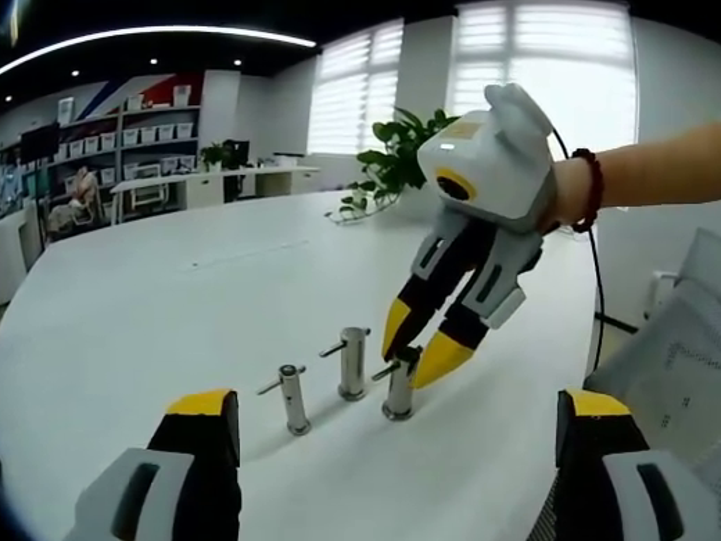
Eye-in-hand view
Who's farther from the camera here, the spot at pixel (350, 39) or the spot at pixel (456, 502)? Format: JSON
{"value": "spot at pixel (350, 39)"}
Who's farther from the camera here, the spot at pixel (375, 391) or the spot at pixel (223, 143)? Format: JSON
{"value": "spot at pixel (223, 143)"}
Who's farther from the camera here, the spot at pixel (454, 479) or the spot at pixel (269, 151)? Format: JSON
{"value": "spot at pixel (269, 151)"}
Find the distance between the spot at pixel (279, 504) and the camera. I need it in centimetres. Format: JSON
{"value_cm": 14.0}
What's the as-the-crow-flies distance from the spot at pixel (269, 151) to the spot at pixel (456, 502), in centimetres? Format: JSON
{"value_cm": 575.7}
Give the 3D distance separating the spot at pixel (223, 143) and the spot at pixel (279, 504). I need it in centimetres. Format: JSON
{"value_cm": 403.7}
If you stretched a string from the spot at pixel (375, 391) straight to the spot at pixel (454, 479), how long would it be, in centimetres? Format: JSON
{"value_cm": 10.8}
